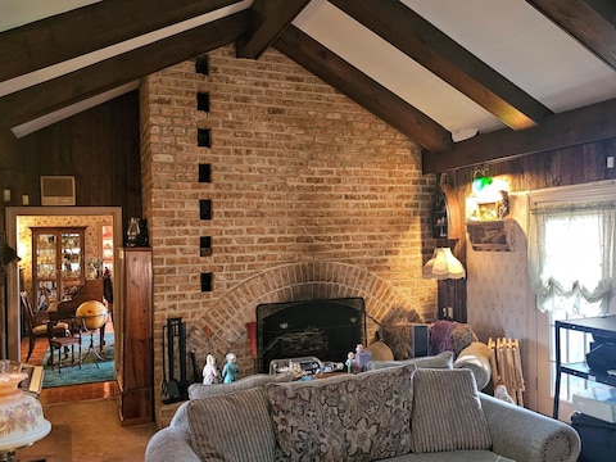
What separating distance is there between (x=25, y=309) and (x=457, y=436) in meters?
6.37

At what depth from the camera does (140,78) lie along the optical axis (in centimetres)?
483

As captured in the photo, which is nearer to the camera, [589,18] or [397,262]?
[589,18]

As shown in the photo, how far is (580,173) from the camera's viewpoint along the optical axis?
12.8 ft

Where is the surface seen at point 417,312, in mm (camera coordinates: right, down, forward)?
(1205, 893, 5522)

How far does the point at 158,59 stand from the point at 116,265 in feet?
7.41

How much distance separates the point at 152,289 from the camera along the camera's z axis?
4667mm

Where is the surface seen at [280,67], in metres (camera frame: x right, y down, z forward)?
(-0.27, -1.63, 5.07)

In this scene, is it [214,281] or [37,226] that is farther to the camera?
[37,226]

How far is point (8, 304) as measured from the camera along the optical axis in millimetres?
5249

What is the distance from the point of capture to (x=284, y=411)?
99.6 inches

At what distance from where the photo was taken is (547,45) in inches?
132

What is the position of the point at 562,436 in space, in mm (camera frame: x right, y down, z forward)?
(1309, 1058, 2558)

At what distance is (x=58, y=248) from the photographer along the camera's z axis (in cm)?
1023

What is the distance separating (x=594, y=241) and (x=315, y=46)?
295 centimetres

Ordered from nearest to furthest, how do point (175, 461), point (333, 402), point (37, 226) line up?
point (175, 461) → point (333, 402) → point (37, 226)

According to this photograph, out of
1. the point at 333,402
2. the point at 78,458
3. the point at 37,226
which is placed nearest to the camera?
the point at 333,402

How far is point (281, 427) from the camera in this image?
98.7 inches

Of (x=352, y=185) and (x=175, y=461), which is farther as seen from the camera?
(x=352, y=185)

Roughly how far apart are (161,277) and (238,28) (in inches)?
91.9

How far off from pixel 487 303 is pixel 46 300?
8.54 metres

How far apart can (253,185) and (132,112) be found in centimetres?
170

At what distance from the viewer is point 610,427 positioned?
3078 millimetres
